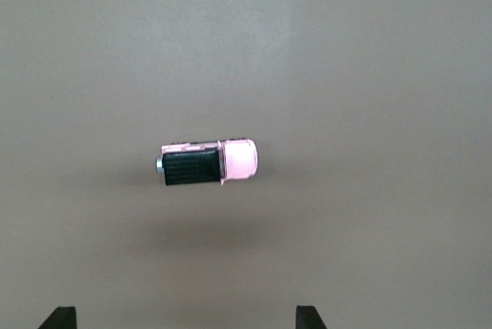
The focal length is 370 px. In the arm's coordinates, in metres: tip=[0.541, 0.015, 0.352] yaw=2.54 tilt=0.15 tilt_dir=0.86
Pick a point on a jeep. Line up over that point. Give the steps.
Jeep: pixel (209, 163)
Where the gripper would land: (206, 162)
Offset right in the picture ≈ 0.003 m
Offset up in the picture ≈ -0.001 m
Picture right, in the arm's axes = (cos(yaw), sin(yaw)) = (cos(2.54), sin(2.54)) = (-0.824, 0.566)
Picture up, in the arm's axes = (-sin(yaw), cos(yaw)) = (-0.566, -0.824)
Move = offset right × picture right + offset up × picture up = 0.003 × (-0.824, 0.566) + (-0.001) × (-0.566, -0.824) = (-0.002, 0.003) m
New position = tip + move = (0.541, 0.015) + (-0.002, 0.003) = (0.539, 0.018) m
Length of the move = √((-0.002)² + 0.003²) = 0.004 m
Lined up already (within 0.02 m)? 0.004 < 0.02, so yes
